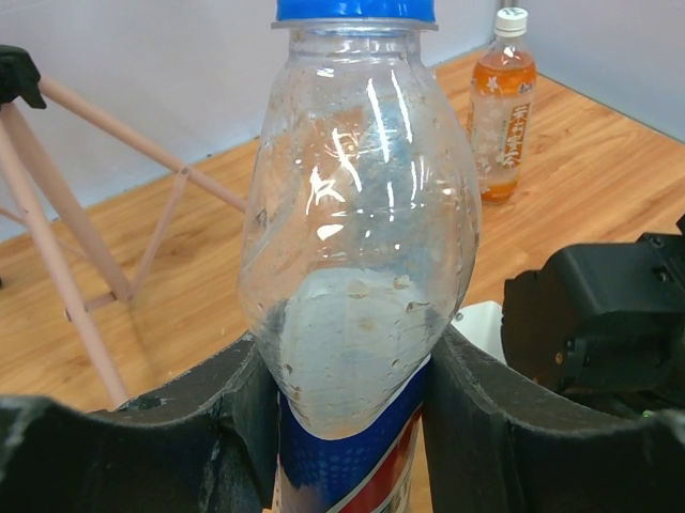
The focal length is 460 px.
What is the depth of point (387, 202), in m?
0.082
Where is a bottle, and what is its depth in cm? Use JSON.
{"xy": [503, 80], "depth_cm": 47.4}
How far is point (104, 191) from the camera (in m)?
0.642
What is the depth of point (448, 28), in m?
0.844
